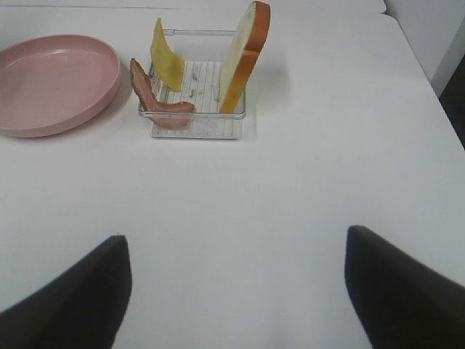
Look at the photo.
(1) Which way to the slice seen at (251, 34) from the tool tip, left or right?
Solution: right
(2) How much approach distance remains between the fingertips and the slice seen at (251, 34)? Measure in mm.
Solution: roughly 343 millimeters
